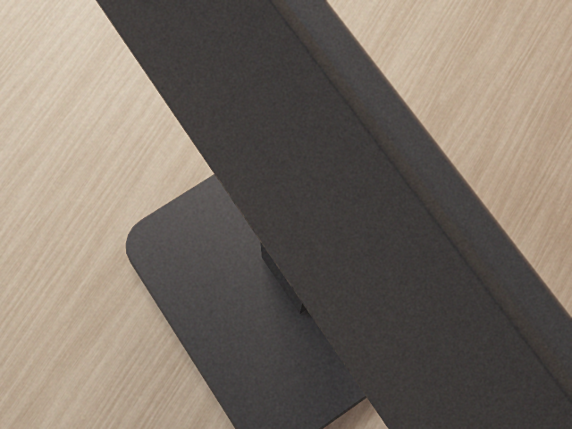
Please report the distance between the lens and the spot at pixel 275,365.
Around 23.3 inches.
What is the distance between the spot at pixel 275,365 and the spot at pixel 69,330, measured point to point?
Around 6.6 inches.
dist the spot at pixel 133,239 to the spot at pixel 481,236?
Around 19.2 inches.
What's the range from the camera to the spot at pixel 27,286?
Around 24.2 inches.
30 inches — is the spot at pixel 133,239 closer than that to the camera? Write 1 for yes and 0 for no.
1
